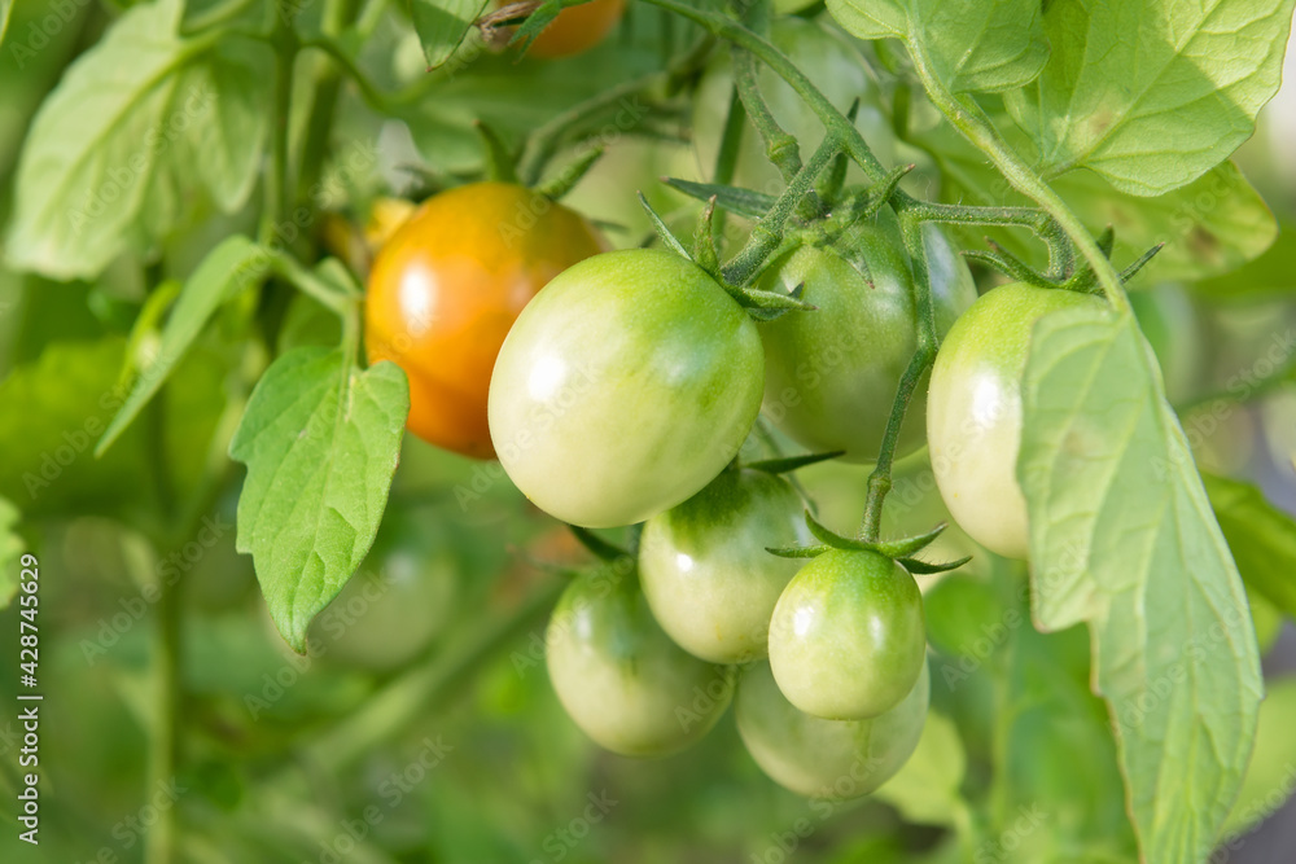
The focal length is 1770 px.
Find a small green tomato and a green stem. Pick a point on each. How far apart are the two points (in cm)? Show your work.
Small green tomato: pixel (848, 635), depth ≈ 20.8 cm
Green stem: pixel (906, 378), depth ≈ 21.7 cm
Offset in the image plane ≈ 3.2 cm
Depth offset = 21.7 - 20.8 = 0.9 cm
Distance = √(offset in the image plane² + depth offset²) = √(3.2² + 0.9²) = 3.3 cm
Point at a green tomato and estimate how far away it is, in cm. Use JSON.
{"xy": [625, 389], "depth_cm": 20.8}
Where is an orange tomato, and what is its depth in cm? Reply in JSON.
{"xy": [465, 297], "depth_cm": 26.1}
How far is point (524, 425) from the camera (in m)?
0.21
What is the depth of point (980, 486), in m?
0.20
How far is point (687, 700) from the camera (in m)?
0.26
